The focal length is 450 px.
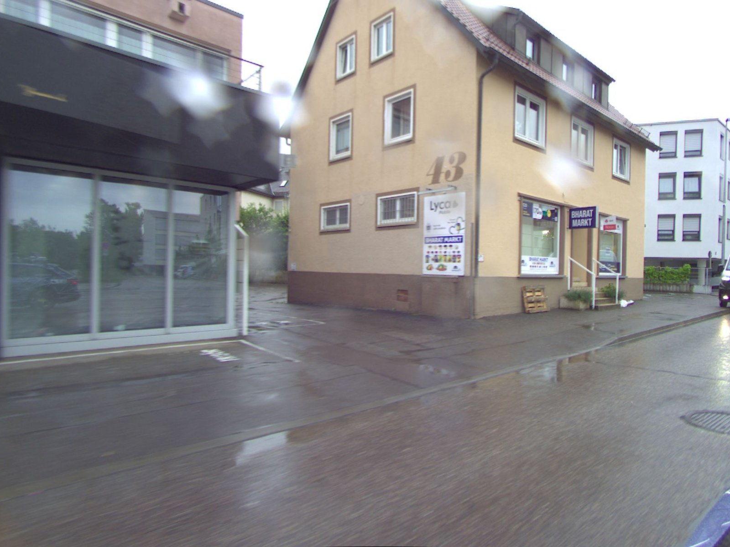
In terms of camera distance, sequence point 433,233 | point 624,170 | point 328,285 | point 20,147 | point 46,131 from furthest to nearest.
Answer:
1. point 624,170
2. point 328,285
3. point 433,233
4. point 20,147
5. point 46,131

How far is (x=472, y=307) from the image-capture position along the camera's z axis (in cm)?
1198

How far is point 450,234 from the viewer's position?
41.1 feet

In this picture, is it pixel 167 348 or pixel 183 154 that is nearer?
pixel 183 154

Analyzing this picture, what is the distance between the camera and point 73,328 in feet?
24.4

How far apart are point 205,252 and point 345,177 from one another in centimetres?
839

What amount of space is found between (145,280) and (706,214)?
3483cm

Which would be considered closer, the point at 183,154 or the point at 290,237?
the point at 183,154

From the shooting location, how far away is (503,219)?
42.2 feet

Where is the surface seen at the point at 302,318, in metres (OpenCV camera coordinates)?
(-1.62, 1.13, 11.88)

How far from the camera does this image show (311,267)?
17961mm

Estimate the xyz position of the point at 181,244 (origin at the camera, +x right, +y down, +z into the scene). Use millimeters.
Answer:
(-3427, -526, 8572)

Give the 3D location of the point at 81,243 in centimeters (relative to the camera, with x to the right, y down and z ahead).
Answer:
(-460, -47, 749)

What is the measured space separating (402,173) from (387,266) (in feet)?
9.34

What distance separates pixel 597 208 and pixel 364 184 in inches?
342

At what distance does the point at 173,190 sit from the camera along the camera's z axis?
328 inches

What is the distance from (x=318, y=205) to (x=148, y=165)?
387 inches

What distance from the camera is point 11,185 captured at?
6865 millimetres

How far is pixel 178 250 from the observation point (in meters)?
8.53

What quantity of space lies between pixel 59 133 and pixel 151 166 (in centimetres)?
199

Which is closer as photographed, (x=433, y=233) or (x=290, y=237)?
(x=433, y=233)

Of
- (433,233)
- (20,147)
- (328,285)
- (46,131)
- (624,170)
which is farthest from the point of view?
(624,170)

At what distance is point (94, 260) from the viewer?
7531mm
